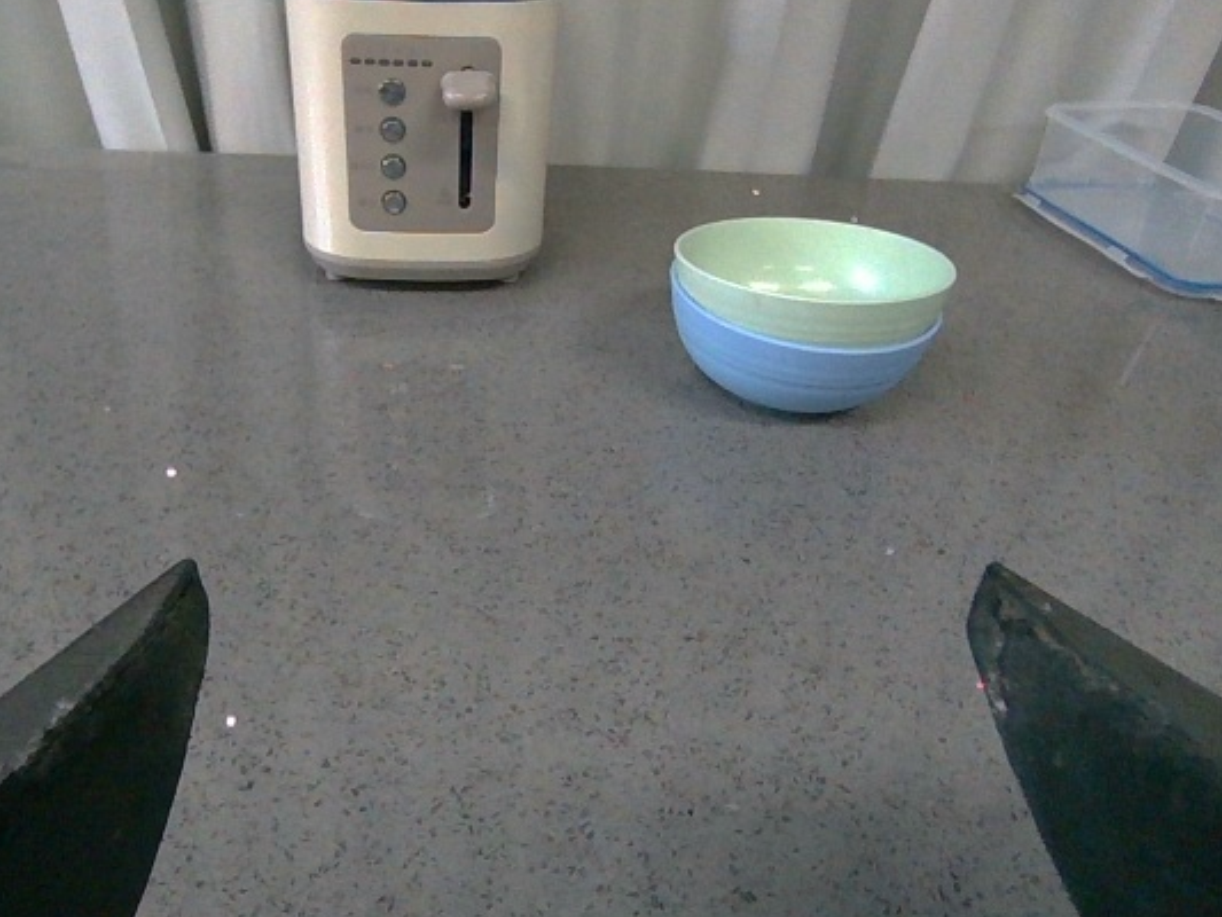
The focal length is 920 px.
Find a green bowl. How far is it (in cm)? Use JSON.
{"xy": [808, 280], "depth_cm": 51.3}
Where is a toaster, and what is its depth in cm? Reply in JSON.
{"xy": [420, 28], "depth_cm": 48.2}
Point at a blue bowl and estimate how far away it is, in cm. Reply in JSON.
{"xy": [787, 377], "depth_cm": 42.9}
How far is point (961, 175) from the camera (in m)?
0.802
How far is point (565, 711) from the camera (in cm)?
30.8
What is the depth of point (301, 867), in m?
0.259
